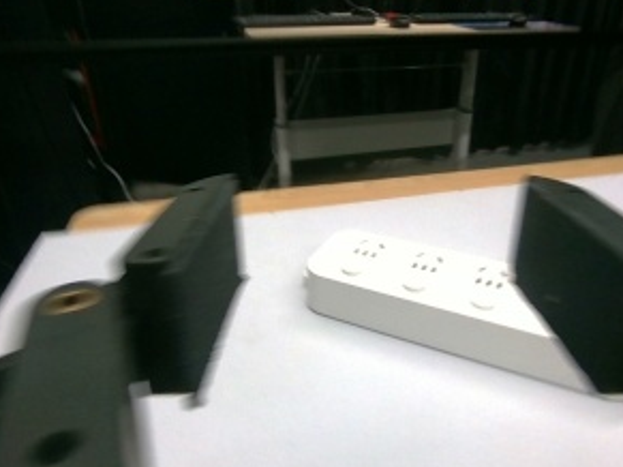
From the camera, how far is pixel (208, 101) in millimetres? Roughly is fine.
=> 1900 mm, roughly.
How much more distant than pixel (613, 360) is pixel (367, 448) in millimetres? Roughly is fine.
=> My estimate is 150 mm.
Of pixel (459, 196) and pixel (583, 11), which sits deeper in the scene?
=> Pixel (583, 11), by depth.
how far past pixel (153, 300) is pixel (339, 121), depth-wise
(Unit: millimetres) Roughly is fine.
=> I'd say 1868 mm.
